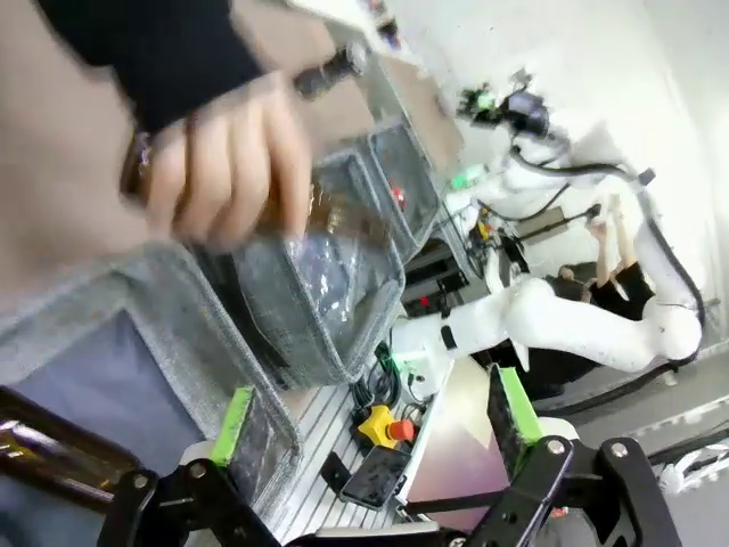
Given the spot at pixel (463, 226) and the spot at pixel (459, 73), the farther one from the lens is the spot at pixel (459, 73).
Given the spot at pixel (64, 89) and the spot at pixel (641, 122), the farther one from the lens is the spot at pixel (641, 122).
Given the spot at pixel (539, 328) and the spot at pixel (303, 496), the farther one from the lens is the spot at pixel (539, 328).
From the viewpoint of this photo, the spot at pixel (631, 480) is 7.2cm away.
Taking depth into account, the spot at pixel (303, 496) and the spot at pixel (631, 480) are 62.2cm apart.
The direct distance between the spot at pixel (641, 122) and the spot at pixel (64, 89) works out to 375.9cm.
